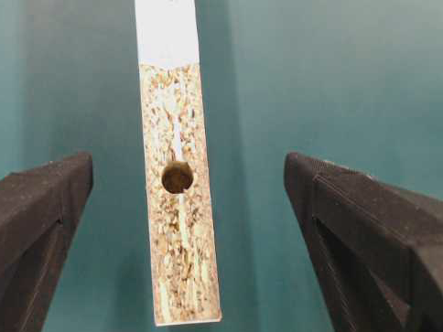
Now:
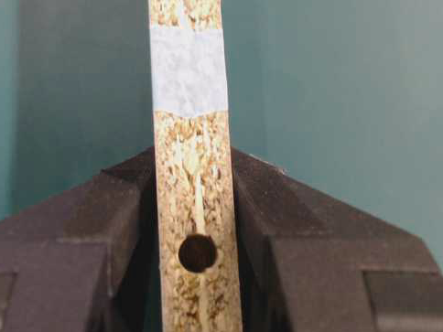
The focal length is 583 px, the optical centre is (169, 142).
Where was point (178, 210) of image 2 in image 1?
[160, 143]
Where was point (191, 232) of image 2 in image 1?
[171, 160]
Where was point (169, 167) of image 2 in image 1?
[152, 109]
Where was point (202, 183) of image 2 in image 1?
[179, 121]
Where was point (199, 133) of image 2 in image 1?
[176, 82]
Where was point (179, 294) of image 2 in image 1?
[162, 208]
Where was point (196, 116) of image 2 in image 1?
[173, 68]
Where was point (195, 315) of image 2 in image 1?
[175, 225]
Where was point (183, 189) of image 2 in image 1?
[164, 126]
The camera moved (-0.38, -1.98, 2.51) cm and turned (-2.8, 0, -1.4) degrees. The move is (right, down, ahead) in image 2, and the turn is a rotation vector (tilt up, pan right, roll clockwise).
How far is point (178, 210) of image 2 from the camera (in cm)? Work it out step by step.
Same point in image 1: (160, 143)
Lens distortion: small
With the camera's turn undone = (160, 143) rotated by (2.8, 0, 1.4) degrees = (160, 114)
Disparity in y = 114 - 210 = -96 px
Pixels from centre = 114 - 142 = -28 px
Depth = (focal length * move down - pixels from centre * move ahead) / disparity = (583 * (-1.98) - (-28) * 2.51) / (-96) = (-1154.34 - (-70.28)) / (-96) = -1084.06 / (-96) = 11.3 cm
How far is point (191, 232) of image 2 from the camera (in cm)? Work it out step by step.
Same point in image 1: (171, 160)
Lens distortion: small
With the camera's turn undone = (171, 160) rotated by (2.8, 0, 1.4) degrees = (171, 132)
Disparity in y = 132 - 232 = -100 px
Pixels from centre = 132 - 142 = -10 px
Depth = (focal length * move down - pixels from centre * move ahead) / disparity = (583 * (-1.98) - (-10) * 2.51) / (-100) = (-1154.34 - (-25.1)) / (-100) = -1129.24 / (-100) = 11.3 cm
